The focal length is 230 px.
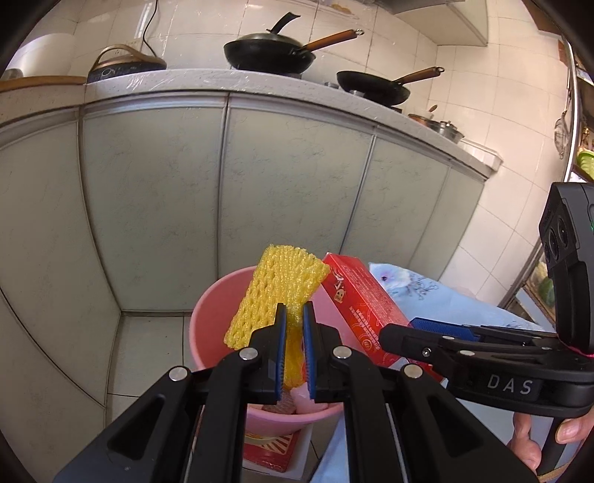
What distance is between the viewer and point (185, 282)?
0.65 m

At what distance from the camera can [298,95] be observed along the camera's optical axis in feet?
1.40

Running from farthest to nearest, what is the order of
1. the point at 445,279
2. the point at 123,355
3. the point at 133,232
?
the point at 445,279
the point at 123,355
the point at 133,232

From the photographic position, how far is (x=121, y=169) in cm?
40.1

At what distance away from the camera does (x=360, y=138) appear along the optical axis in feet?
1.78

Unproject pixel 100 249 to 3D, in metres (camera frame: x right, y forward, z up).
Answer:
(-0.558, 0.482, 0.010)

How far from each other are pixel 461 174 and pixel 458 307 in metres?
0.69

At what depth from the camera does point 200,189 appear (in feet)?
1.65

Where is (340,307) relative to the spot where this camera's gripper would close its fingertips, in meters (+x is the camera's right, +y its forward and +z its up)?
(0.035, 0.039, -0.006)

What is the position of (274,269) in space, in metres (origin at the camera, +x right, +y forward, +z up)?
(-0.012, 0.131, -0.009)

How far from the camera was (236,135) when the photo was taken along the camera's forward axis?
456 mm

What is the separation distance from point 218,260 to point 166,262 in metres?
0.16

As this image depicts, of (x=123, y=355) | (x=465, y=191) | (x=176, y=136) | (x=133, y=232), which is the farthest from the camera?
(x=465, y=191)

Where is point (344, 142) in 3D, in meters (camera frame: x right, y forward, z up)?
(0.129, 0.540, 0.287)

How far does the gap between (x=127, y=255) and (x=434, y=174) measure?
3.394ft

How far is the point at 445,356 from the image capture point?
3.23 inches

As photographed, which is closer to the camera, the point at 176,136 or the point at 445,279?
the point at 176,136

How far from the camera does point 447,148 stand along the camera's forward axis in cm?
61.9

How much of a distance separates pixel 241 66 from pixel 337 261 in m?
0.72

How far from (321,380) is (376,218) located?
71.7 cm

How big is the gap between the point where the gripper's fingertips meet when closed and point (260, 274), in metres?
0.03

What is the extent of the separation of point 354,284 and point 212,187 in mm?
459

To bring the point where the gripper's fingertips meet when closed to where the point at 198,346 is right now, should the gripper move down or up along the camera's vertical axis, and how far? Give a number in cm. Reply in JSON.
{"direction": "down", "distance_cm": 5.9}

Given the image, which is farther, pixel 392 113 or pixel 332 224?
pixel 332 224

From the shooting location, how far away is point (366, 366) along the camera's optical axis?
0.07m

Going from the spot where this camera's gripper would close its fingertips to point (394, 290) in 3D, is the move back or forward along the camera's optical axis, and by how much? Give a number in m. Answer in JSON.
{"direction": "forward", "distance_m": 0.212}

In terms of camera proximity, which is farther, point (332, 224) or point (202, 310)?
point (332, 224)
